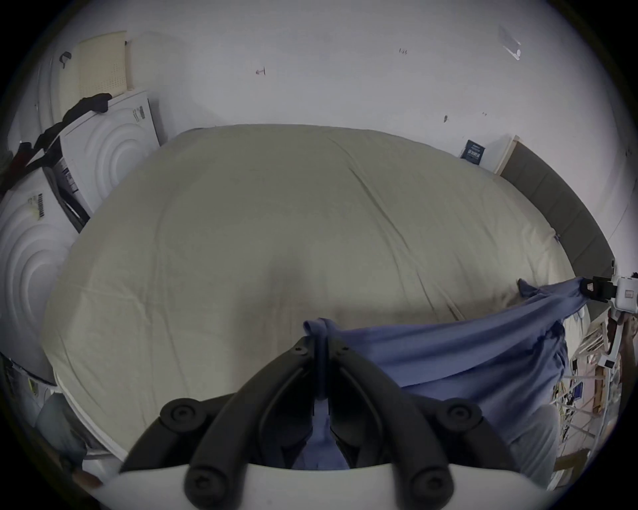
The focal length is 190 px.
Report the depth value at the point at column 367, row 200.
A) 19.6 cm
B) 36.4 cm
B
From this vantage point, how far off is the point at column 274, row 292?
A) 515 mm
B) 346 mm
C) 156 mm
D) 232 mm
D
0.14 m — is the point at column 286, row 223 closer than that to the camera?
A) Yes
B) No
B
